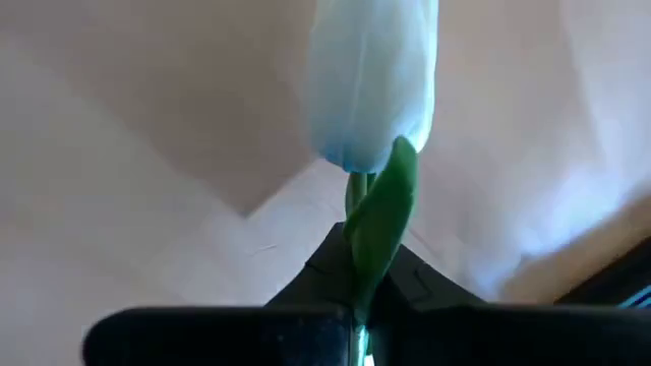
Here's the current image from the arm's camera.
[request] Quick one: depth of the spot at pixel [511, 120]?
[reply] 151 mm
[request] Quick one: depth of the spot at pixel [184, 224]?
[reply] 136 mm
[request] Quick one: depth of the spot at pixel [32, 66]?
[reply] 99 mm
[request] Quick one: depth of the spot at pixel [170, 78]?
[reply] 110 mm
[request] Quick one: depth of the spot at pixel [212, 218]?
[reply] 138 mm
